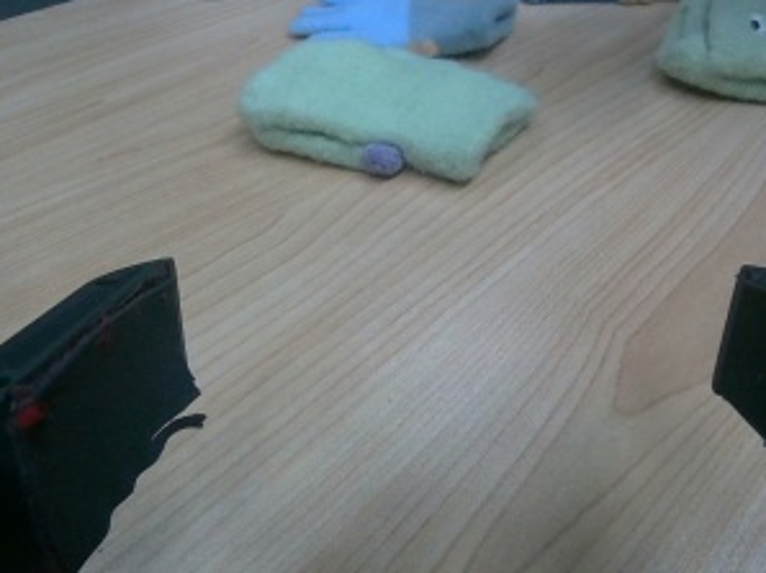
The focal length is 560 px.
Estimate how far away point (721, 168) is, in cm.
21.0
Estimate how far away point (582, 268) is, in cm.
17.6
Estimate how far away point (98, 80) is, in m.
0.308
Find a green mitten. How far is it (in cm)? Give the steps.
Pixel: (356, 104)
Edge pixels: (250, 79), (508, 140)
Apparent size = √((508 − 250)² + (140 − 79)²) = 265 px
Actual size ≈ 10.9 cm
Distance = focal length × actual size ÷ apparent size = 560 × 10.9 ÷ 265 = 23.0 cm
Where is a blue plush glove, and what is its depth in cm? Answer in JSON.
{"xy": [433, 24], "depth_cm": 29.8}
